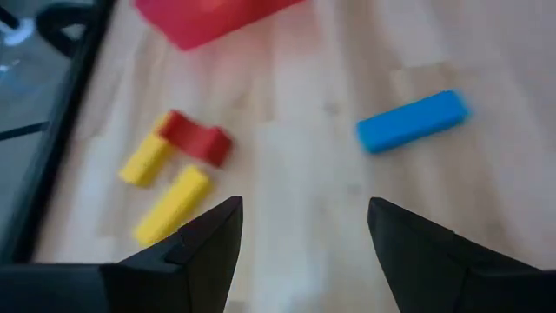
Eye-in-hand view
From this camera angle, which side of the blue block at pixel column 429, row 116 should you search to find the red block at pixel column 203, row 143: left or right?
left
In a horizontally flipped copy of this image, which side of the blue block at pixel column 429, row 116 would the yellow block at pixel column 189, row 189 be on, right or left?
right
